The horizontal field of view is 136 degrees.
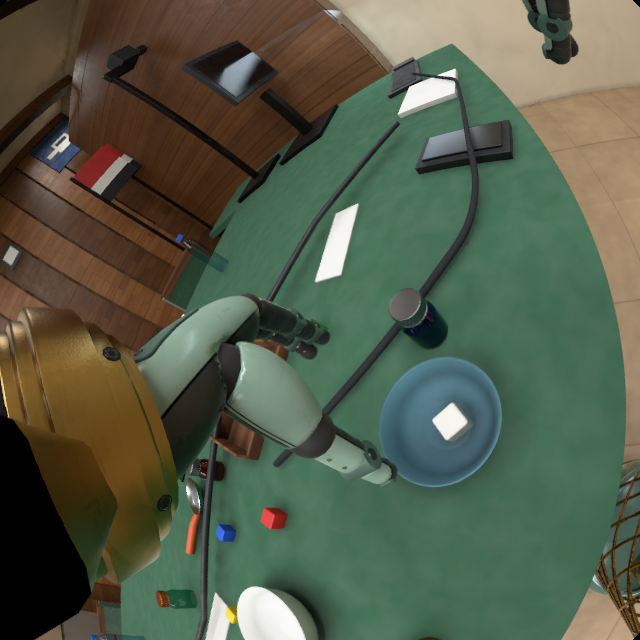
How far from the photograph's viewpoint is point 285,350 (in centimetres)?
49.8

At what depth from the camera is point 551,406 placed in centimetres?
17.9

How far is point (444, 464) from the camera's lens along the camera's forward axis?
22.0 centimetres

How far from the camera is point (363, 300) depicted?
42.7 cm

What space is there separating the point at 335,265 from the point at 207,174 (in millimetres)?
2381

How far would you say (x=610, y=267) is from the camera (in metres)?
0.592

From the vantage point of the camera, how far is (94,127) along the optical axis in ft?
5.124

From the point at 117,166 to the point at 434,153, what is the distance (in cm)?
295.5

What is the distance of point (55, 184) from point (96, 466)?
386.0cm

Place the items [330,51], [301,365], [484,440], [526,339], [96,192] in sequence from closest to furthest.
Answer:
[484,440], [526,339], [301,365], [330,51], [96,192]

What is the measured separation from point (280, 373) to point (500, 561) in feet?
0.918

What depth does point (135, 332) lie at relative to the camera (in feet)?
8.266

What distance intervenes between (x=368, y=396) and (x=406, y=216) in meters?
0.316

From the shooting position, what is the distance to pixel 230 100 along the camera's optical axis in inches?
36.26

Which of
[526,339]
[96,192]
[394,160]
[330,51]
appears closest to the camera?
[526,339]

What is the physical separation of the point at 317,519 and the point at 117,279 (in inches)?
124.88

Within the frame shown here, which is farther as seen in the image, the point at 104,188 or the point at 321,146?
the point at 104,188

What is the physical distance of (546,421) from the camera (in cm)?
17.7

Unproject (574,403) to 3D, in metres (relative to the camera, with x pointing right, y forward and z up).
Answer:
(0.236, 0.162, -0.078)

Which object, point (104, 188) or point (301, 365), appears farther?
point (104, 188)

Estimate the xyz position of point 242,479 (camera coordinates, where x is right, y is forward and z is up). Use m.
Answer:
(-0.146, 0.433, -0.301)

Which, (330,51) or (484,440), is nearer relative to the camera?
(484,440)

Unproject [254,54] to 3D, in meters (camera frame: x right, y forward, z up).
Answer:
(-0.386, 1.003, 1.563)
